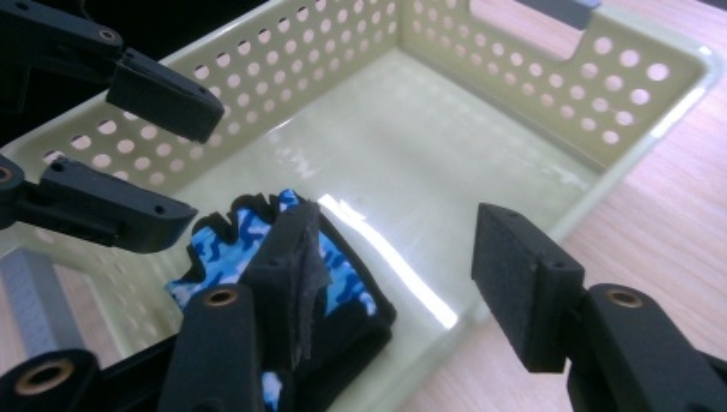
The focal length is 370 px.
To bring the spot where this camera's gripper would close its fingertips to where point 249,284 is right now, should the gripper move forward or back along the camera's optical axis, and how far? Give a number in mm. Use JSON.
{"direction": "back", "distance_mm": 43}

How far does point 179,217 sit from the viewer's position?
0.122 m

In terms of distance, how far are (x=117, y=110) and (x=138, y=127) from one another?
0.015 metres

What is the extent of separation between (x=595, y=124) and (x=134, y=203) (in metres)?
0.248

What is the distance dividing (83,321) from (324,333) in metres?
0.154

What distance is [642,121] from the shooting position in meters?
0.206

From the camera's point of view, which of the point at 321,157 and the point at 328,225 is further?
the point at 321,157

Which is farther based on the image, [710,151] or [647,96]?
[710,151]

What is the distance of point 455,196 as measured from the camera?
239 mm

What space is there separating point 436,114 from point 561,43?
0.128 metres

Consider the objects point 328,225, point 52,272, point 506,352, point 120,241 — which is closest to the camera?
point 120,241

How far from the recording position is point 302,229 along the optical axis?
3.40 inches

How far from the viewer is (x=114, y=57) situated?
0.137m

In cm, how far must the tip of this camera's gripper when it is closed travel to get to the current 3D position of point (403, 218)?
12.3

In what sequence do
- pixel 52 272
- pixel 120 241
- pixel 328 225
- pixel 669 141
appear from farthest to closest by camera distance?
pixel 669 141, pixel 328 225, pixel 52 272, pixel 120 241

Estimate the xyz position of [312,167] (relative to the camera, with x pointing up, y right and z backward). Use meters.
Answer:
(0.027, -0.035, -0.261)

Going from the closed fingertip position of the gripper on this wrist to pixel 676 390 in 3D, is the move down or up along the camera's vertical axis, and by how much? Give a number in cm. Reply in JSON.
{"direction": "down", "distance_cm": 1.7}

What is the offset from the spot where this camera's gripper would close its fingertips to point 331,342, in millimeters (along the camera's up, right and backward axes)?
(-57, -23, -60)

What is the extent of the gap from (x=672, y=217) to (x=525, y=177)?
0.085 metres

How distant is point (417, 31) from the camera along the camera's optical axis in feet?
0.969

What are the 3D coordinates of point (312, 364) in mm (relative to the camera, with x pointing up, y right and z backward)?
(-71, -22, -166)

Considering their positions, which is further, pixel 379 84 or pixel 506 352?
pixel 379 84

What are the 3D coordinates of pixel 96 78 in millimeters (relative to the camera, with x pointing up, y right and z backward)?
(48, -101, -140)

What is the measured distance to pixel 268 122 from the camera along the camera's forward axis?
0.909 ft

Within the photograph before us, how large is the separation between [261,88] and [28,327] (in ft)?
0.594

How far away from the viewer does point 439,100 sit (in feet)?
0.922

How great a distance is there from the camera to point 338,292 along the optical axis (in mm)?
190
